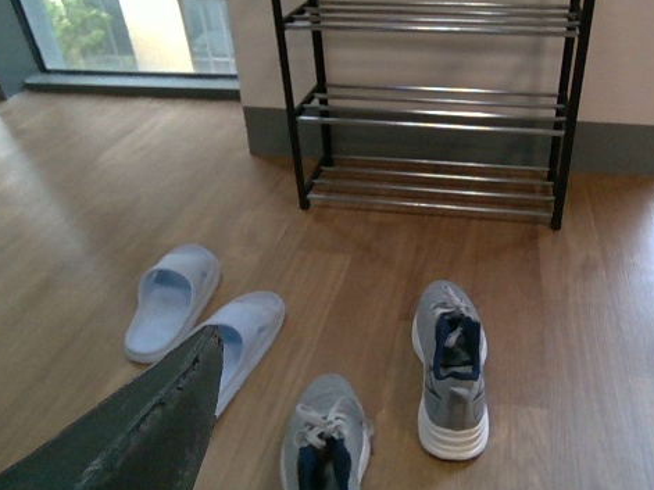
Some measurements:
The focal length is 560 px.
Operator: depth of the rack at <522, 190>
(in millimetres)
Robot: 1177 mm
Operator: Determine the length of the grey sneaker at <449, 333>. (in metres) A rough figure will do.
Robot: 0.21 m
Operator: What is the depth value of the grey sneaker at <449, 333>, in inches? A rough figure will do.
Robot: 25 in
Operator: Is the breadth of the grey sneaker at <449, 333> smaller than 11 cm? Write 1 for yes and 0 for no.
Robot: 1
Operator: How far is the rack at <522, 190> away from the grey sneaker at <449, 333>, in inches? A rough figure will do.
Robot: 24 in
